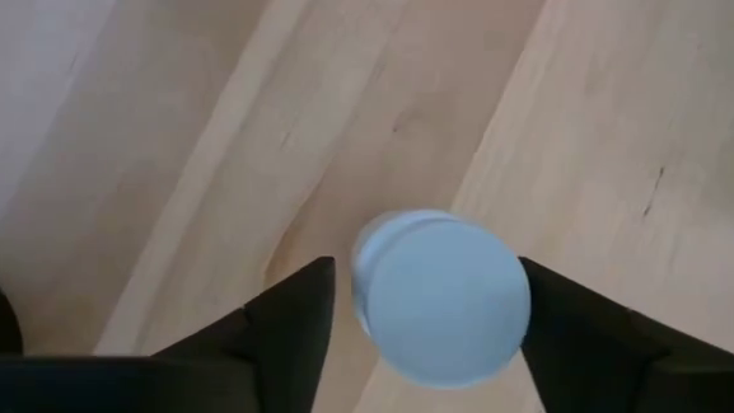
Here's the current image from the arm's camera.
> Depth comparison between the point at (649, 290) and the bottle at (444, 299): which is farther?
The point at (649, 290).
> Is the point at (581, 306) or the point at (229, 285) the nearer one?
The point at (581, 306).
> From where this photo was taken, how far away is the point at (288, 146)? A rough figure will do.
About 153mm.
